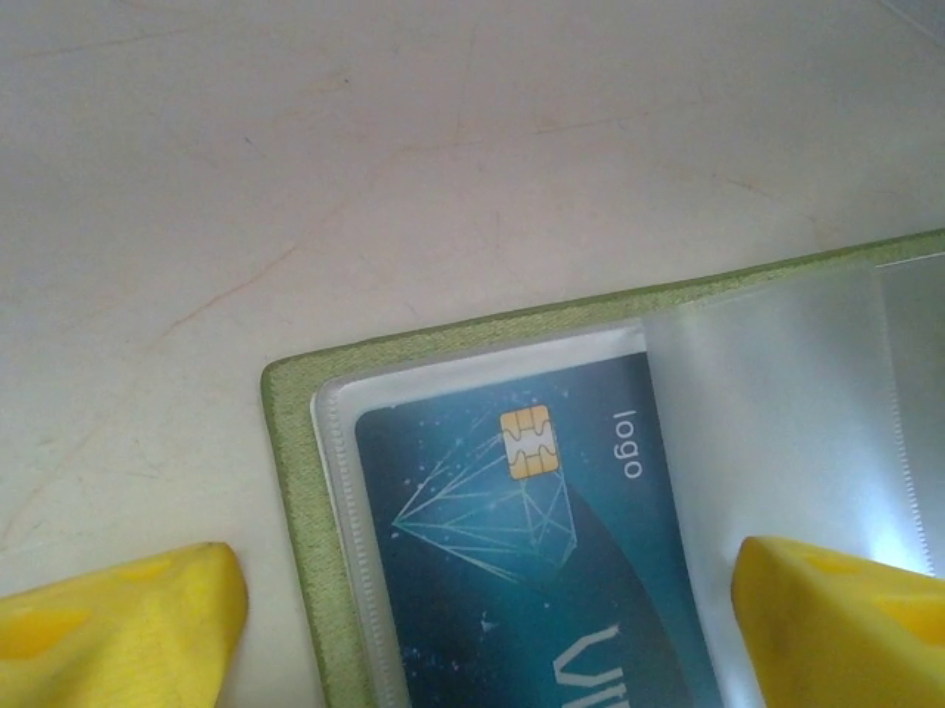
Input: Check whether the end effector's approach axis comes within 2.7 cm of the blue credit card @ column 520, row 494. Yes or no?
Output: Yes
